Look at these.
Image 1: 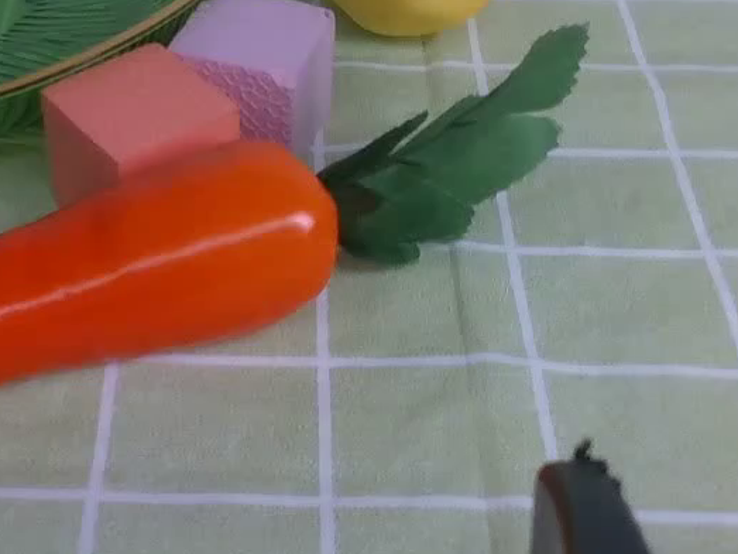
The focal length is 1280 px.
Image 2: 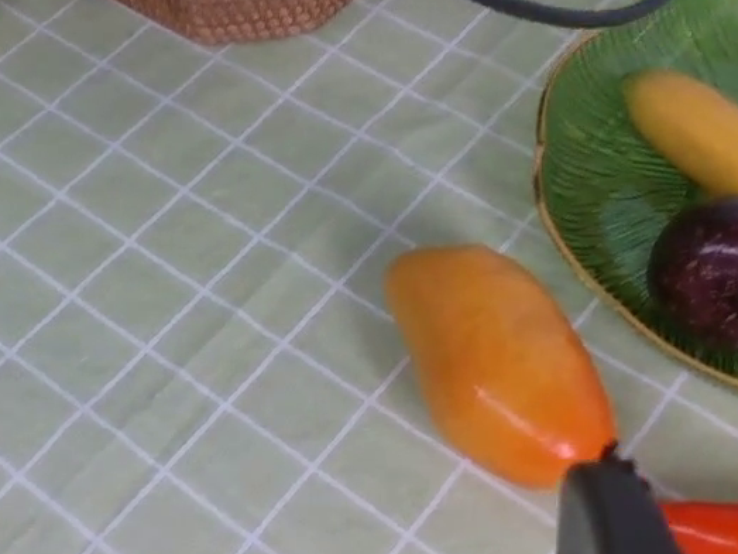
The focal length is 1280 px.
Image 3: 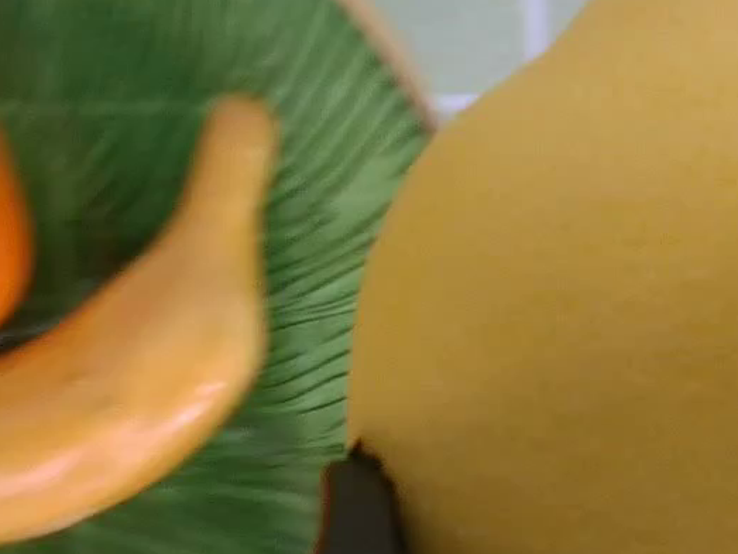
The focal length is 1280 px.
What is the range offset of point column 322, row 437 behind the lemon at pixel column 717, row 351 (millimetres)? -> 132mm
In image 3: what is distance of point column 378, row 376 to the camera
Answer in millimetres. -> 118mm
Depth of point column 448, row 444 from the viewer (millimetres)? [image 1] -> 276mm
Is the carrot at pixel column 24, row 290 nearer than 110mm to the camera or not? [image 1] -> No
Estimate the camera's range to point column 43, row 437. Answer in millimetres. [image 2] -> 537mm
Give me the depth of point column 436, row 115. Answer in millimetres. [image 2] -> 649mm
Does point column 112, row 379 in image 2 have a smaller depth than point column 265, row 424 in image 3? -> No
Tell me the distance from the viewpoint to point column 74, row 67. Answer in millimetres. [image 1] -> 305mm
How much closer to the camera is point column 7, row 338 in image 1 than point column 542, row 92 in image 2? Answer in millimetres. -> 339mm
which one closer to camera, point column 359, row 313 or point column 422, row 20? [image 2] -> Point column 359, row 313
